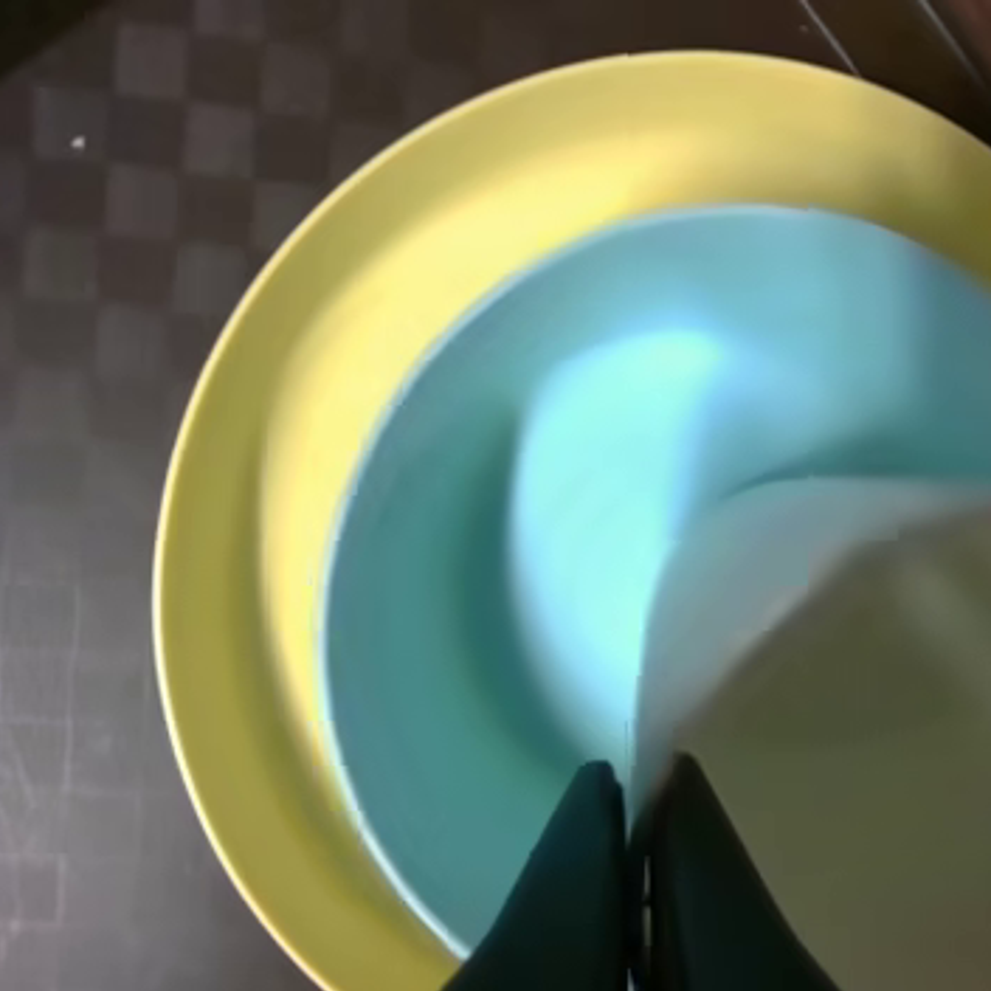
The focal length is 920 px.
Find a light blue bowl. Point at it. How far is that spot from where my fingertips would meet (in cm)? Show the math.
Where the fingertips would meet: at (617, 838), depth ≈ 9.5 cm
Light blue bowl: at (736, 347), depth ≈ 17.4 cm
Ahead = object depth - fingertip depth = 17.4 - 9.5 = 7.9 cm
Right of the fingertips ≈ 2.2 cm
Down from the fingertips ≈ -6.4 cm
Straight-line distance = √(ahead² + right² + down²) = √(7.9² + 2.2² + (-6.4)²) = 10.4 cm
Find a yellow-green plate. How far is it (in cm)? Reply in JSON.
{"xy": [623, 136], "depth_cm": 15.9}
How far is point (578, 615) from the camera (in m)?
0.177
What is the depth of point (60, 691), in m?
0.164
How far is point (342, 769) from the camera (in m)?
0.155
